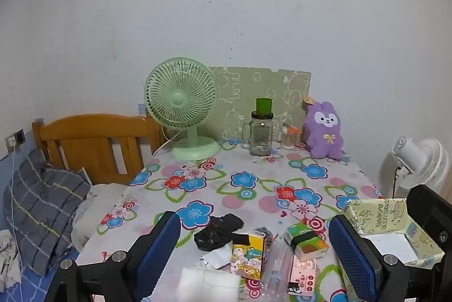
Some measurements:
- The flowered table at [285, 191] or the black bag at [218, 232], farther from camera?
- the flowered table
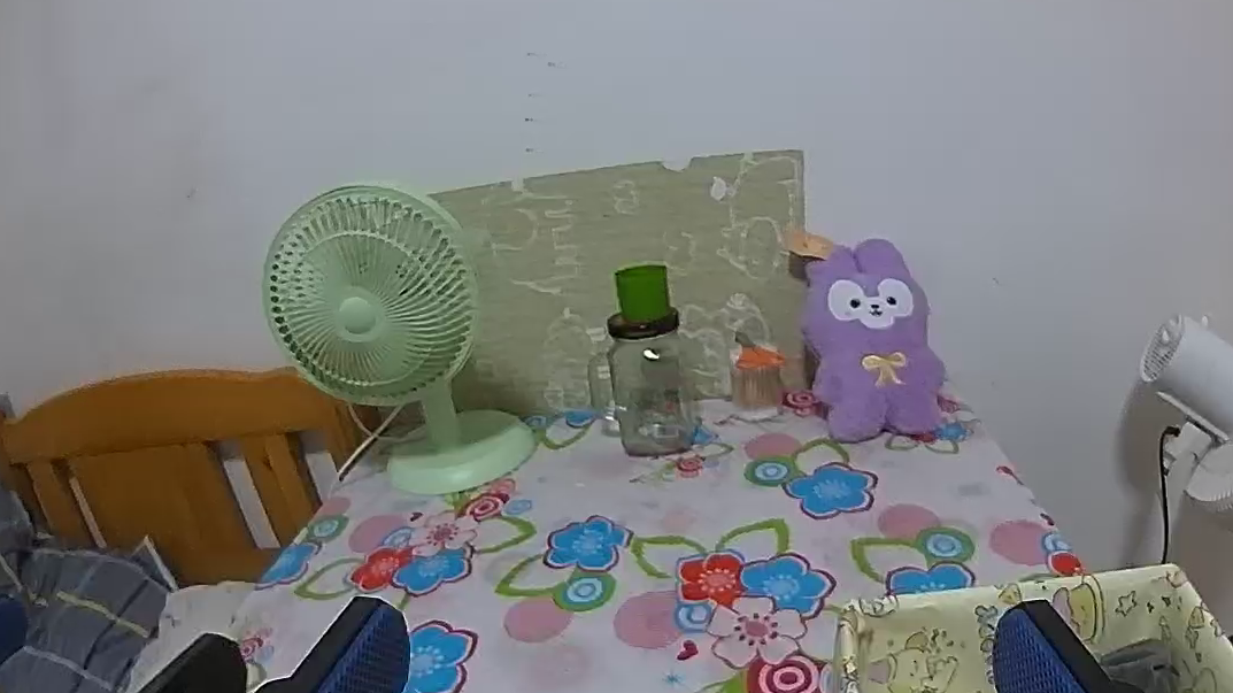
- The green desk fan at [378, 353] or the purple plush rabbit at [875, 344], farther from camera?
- the purple plush rabbit
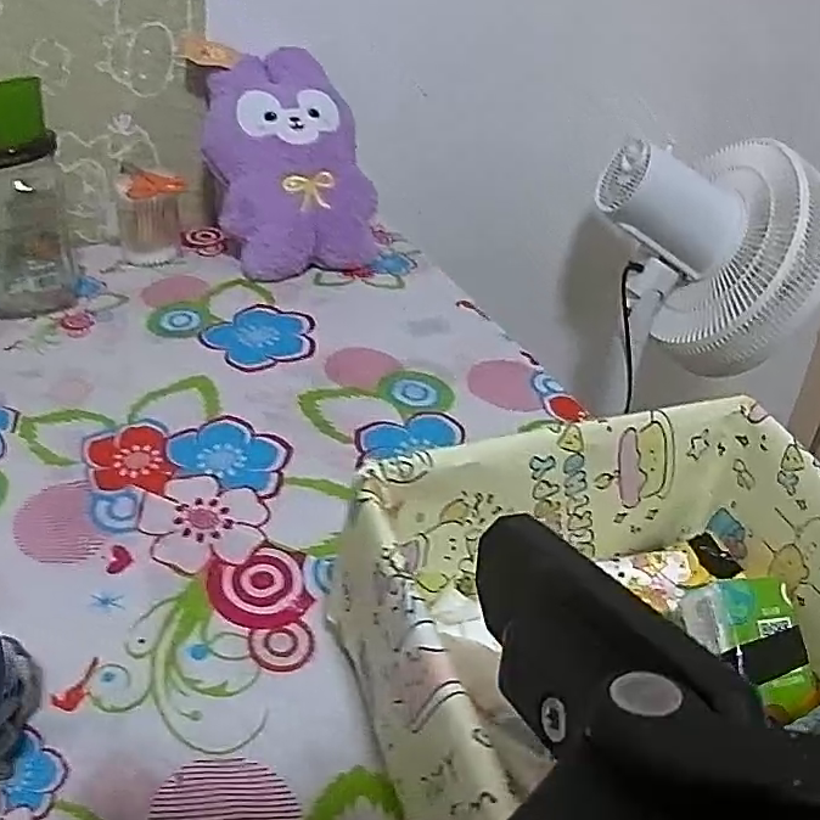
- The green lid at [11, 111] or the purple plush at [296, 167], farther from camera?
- the purple plush
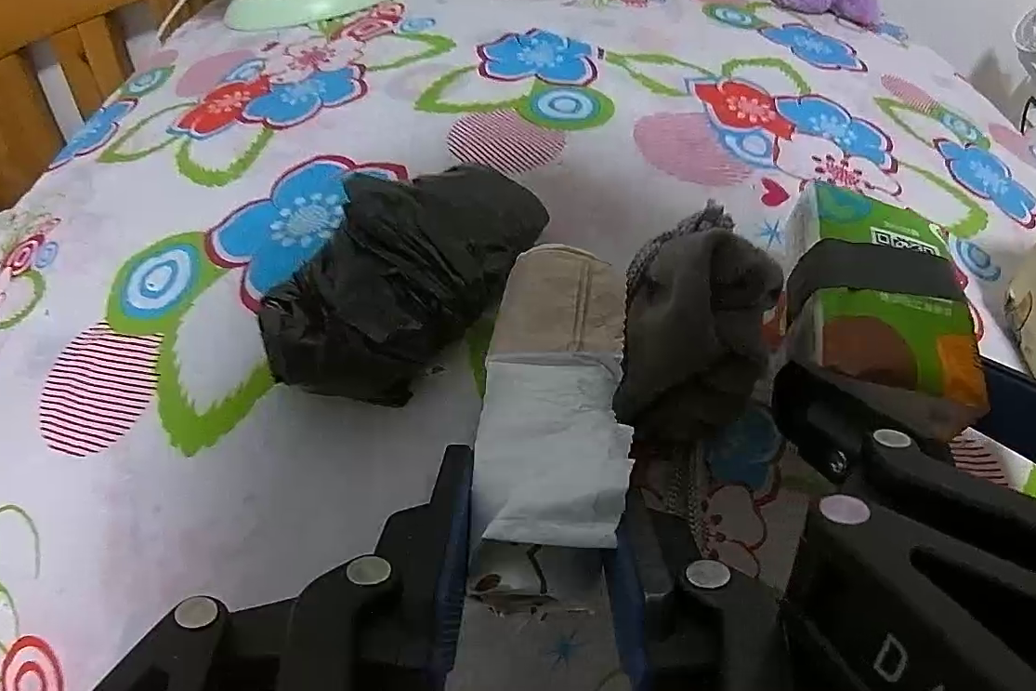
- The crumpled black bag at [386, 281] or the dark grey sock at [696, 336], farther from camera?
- the crumpled black bag
